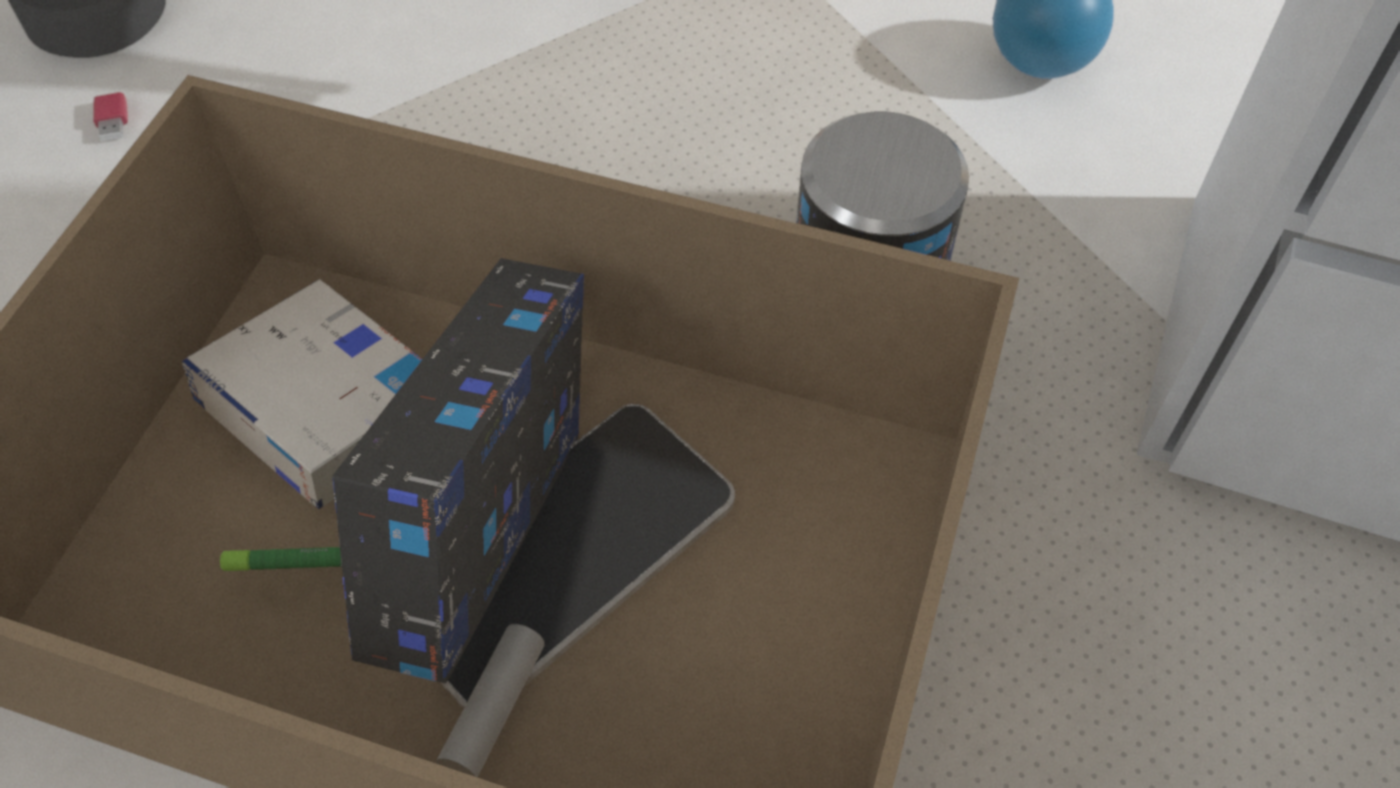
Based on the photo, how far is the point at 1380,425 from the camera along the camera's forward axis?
20.78 inches

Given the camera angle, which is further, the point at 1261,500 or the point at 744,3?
the point at 744,3

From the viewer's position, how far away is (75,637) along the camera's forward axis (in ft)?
1.859

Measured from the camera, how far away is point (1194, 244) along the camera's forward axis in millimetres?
650

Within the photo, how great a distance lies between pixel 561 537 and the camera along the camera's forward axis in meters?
0.584

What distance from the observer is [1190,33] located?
78.5 centimetres

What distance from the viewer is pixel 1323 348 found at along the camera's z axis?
0.506 m

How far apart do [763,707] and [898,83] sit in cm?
38.8

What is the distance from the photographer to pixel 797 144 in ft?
2.408

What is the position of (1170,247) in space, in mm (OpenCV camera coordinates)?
(248, -77, 692)

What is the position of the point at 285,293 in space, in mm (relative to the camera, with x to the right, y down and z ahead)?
(-213, -52, 672)

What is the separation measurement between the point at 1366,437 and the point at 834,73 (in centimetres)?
36.4

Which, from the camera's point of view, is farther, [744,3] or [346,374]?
[744,3]

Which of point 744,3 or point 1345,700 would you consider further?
point 744,3

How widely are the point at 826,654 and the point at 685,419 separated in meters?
0.135

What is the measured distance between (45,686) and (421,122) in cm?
37.8

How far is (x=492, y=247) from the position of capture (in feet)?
2.023
